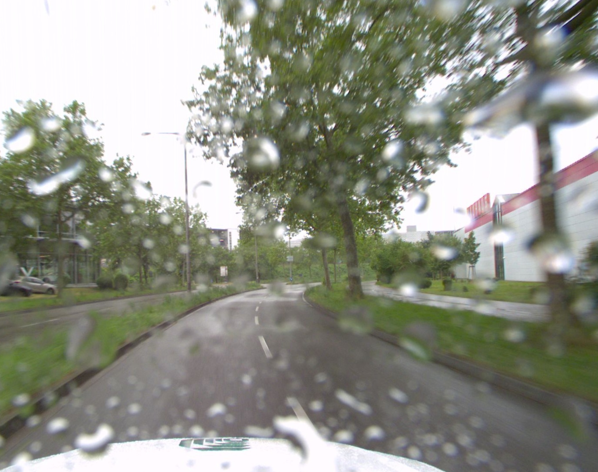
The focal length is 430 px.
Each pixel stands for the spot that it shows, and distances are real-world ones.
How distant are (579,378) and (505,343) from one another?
2.33 metres

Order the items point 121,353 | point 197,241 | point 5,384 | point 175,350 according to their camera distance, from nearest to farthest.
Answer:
point 5,384 → point 121,353 → point 175,350 → point 197,241

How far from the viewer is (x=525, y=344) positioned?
798cm

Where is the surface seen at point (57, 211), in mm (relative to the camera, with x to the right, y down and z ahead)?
(-15803, -1705, 25418)

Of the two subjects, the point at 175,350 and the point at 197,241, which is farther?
the point at 197,241

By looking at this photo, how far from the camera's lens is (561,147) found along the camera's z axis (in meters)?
8.55

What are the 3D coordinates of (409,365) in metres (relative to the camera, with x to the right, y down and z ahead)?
(1.79, 2.22, 7.70)

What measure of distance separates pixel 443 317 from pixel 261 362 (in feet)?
25.0

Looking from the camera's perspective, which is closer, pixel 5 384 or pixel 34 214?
pixel 5 384

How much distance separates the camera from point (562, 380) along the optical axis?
5.94 m

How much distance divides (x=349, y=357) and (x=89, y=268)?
45.9m

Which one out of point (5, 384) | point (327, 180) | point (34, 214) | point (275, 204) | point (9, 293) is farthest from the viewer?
point (275, 204)

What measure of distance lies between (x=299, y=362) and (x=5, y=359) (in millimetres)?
4925

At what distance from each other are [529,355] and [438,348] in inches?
62.1

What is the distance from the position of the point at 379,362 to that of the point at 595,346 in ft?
10.6

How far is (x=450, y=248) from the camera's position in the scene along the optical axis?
184 ft

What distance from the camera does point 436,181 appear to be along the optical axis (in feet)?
63.0

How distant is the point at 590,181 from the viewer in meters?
35.3

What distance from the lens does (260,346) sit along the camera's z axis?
30.7 ft

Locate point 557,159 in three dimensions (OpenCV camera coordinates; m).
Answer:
(4.23, -1.23, 8.58)

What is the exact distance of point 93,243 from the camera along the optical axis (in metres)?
39.2

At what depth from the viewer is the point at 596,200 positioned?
113 feet

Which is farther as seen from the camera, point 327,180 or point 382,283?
point 382,283
